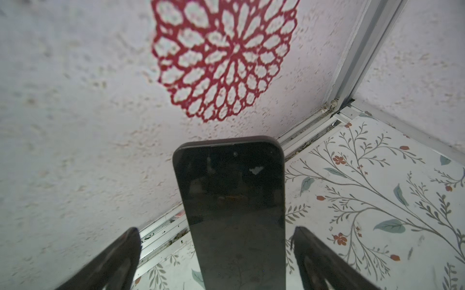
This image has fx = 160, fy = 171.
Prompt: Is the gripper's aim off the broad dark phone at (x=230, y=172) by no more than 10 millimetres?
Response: no

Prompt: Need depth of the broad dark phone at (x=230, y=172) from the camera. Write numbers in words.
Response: one hundred two millimetres

